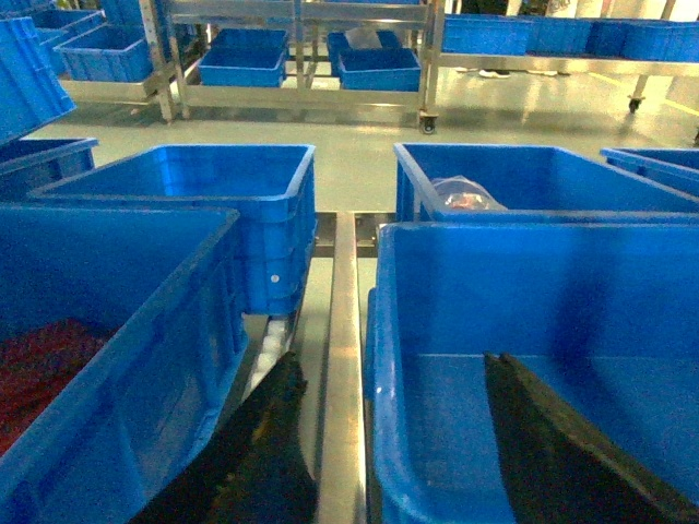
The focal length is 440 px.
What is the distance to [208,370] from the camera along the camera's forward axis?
0.409m

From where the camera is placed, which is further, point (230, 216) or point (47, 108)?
point (47, 108)

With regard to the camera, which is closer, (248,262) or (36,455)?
(36,455)

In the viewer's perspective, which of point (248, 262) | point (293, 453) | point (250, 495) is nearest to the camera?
point (250, 495)

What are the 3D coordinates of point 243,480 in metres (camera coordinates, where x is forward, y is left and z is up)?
(0.068, 0.018, -0.032)

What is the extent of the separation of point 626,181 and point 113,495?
756mm

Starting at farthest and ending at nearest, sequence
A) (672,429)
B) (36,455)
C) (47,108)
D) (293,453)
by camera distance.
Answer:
(47,108)
(672,429)
(36,455)
(293,453)

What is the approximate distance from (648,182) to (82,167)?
98.1 cm

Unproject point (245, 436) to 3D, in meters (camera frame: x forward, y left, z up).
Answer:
(0.076, 0.020, -0.028)

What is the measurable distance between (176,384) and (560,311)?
0.391m

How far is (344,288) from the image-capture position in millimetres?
629

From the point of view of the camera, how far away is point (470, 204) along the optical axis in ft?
2.170

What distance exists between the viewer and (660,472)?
37.7cm

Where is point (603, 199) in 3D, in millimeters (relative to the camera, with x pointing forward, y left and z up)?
(740, -409, 123)

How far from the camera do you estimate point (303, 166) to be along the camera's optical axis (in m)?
0.696

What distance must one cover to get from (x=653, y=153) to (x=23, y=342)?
1.102m

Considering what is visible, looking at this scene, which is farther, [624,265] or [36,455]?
[624,265]

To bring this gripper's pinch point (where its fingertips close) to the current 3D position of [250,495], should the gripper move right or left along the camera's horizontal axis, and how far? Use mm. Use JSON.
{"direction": "left", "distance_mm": 25}

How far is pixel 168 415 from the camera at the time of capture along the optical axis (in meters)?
0.326

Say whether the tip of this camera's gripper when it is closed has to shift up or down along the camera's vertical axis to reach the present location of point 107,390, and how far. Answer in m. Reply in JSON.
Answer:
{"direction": "down", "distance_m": 0.040}

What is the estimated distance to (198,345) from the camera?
0.386 meters

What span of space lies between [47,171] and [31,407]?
0.540 meters

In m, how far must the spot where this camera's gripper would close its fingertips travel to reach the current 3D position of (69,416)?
0.179

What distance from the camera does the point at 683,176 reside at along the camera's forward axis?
0.712 metres

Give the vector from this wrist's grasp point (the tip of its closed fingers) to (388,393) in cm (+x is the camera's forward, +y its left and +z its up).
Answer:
(12.1, -0.5, -3.8)

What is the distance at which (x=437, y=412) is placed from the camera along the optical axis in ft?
1.429

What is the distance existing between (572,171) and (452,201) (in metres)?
0.325
